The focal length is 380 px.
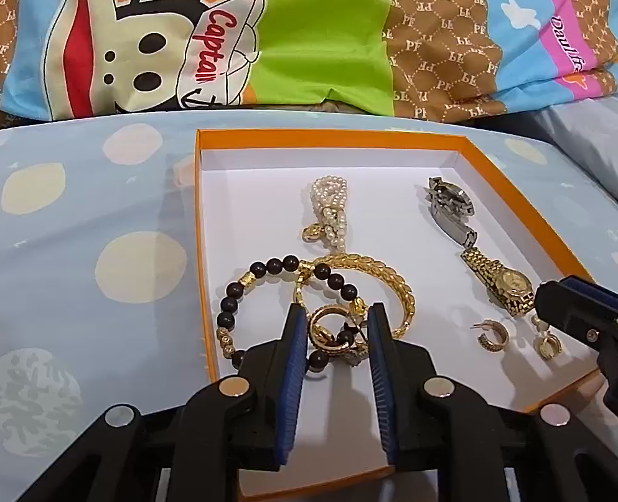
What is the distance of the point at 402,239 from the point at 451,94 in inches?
9.99

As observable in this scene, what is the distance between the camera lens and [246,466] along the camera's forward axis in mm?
73

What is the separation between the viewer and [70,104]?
0.932 feet

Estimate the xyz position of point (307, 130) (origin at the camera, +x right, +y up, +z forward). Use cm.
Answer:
(-0.2, 8.0, 24.6)

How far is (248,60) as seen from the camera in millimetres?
328

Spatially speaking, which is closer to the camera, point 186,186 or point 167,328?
point 167,328

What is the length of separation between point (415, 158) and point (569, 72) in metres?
0.365

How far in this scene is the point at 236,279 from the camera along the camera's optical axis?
18.6cm

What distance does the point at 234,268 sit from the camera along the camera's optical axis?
0.191m

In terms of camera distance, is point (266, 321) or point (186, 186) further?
point (186, 186)

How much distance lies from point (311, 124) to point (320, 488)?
0.892 ft

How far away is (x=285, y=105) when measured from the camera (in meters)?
0.338

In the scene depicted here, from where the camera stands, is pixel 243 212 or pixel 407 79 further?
pixel 407 79

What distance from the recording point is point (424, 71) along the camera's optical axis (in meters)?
0.364

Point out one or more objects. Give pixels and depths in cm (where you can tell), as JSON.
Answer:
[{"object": "gold ring", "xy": [323, 335]}, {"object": "pearl bracelet", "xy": [329, 209]}, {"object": "orange-rimmed white tray", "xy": [522, 209], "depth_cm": 22.8}, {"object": "black bead bracelet", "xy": [261, 269]}, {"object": "silver watch", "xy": [450, 205], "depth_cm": 24.0}]

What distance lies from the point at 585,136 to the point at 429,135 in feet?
0.769

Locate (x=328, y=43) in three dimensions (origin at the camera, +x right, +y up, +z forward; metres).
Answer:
(0.018, 0.205, 0.340)

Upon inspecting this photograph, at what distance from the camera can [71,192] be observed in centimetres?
21.0
